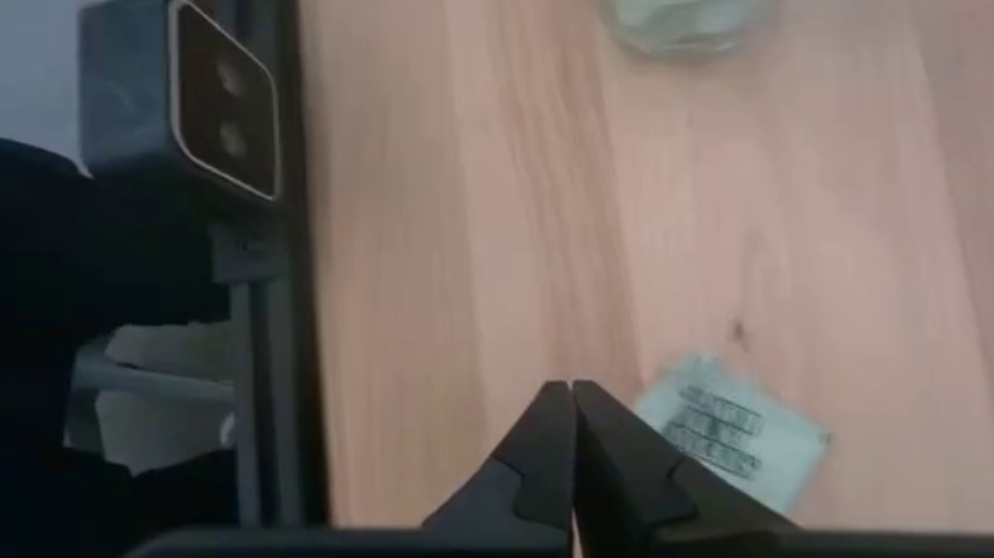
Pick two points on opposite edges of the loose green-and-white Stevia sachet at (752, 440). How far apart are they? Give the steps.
Physical size ≈ 4.9 cm
Opposite edges: (656, 379), (810, 477)
Apparent size = √((810 - 656)² + (477 - 379)²) = 183 px
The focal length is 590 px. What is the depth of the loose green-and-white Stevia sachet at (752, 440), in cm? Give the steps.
Distance from the camera = focal length × physical size / apparent size = 590 × 4.9 / 183 = 15.8 cm
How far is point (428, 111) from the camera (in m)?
0.18
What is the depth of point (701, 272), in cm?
16.9
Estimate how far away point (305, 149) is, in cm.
18.6
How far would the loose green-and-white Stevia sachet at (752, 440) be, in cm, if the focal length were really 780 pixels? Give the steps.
Distance from the camera = focal length × physical size / apparent size = 780 × 4.9 / 183 = 20.9 cm
